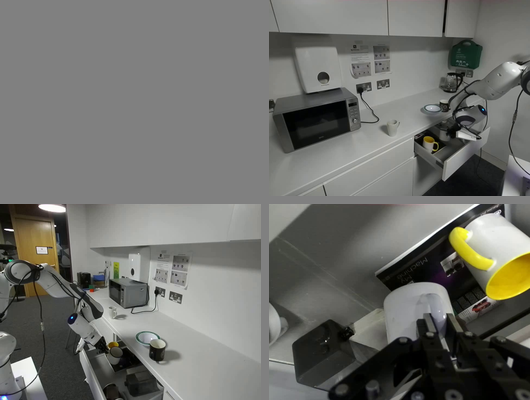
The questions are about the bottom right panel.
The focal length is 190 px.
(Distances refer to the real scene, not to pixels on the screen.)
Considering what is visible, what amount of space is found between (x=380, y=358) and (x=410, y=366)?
26 millimetres

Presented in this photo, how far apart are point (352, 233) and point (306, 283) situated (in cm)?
9.7

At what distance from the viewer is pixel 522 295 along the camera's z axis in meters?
0.417

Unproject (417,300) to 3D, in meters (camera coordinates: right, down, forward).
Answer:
(0.018, -0.001, 0.182)

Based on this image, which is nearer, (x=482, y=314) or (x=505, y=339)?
(x=505, y=339)

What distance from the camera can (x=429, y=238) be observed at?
0.267 metres

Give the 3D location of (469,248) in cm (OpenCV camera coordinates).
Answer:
(8.2, -6.2, 21.5)

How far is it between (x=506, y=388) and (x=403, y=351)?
56 millimetres

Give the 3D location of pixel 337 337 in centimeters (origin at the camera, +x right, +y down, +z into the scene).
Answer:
(-10.3, 5.9, 31.3)

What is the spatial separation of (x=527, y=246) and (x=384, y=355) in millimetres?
208

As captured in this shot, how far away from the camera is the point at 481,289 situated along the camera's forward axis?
0.387 metres

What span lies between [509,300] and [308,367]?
431 mm

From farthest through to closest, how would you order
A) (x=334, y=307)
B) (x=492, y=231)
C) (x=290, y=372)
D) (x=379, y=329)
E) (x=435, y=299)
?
1. (x=290, y=372)
2. (x=379, y=329)
3. (x=334, y=307)
4. (x=492, y=231)
5. (x=435, y=299)

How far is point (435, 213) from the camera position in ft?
0.806

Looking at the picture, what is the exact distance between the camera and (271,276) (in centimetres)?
23.9

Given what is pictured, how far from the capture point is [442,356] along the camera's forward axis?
0.095 m

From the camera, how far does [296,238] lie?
0.706 ft

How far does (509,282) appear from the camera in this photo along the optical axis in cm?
27.1

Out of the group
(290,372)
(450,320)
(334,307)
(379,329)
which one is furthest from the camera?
(290,372)

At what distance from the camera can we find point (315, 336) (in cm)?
30.4

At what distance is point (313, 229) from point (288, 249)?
40mm

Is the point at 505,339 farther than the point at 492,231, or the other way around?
the point at 492,231

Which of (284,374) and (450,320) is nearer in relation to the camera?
(450,320)
